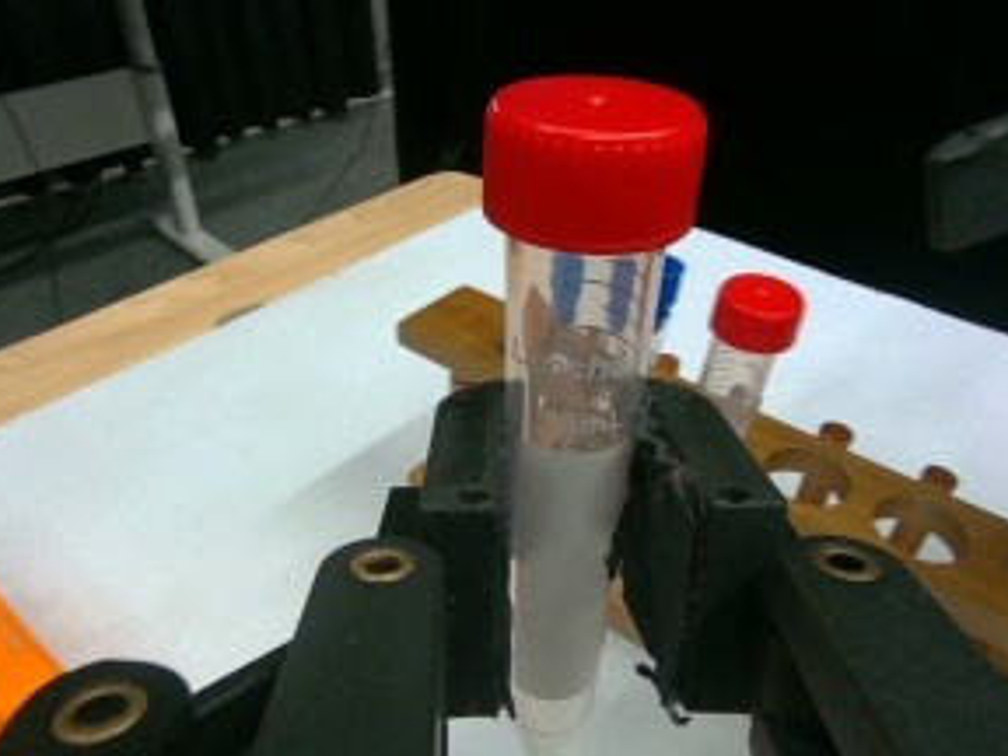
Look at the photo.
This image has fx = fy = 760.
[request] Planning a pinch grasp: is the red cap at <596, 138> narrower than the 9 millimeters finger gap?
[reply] No
